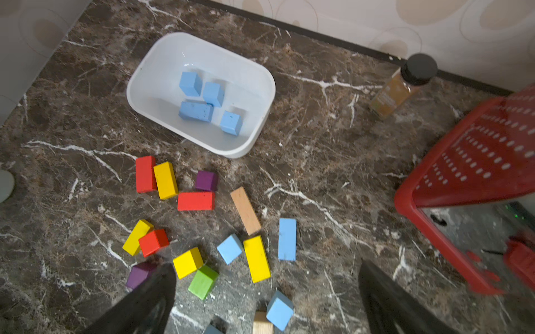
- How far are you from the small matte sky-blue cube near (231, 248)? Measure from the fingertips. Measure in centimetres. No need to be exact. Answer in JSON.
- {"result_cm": 22}
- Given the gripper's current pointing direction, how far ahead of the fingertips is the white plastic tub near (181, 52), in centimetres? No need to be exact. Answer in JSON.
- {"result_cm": 38}
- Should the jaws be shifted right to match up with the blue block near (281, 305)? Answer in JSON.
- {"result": true}
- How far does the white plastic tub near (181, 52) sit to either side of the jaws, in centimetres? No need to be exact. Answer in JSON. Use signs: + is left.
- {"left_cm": 18}
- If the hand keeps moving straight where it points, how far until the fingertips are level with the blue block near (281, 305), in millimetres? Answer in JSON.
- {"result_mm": 97}
